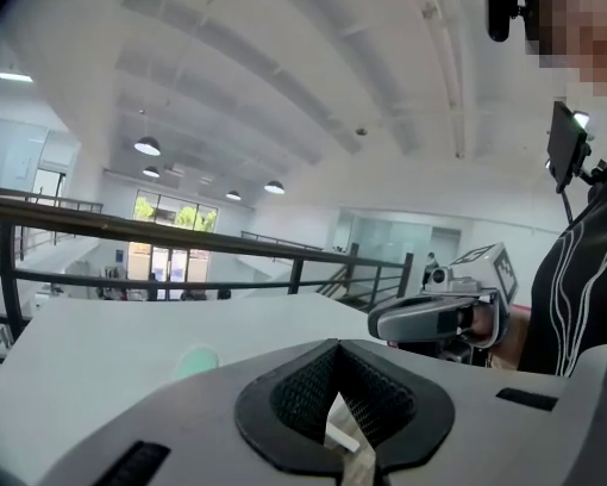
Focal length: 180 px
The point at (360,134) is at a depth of 265.8 centimeters.
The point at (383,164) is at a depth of 422.8 centimeters.
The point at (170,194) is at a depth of 631.0 centimeters.
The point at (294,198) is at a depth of 643.8 centimeters.
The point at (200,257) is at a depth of 788.5 centimeters.
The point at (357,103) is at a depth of 293.1 centimeters.
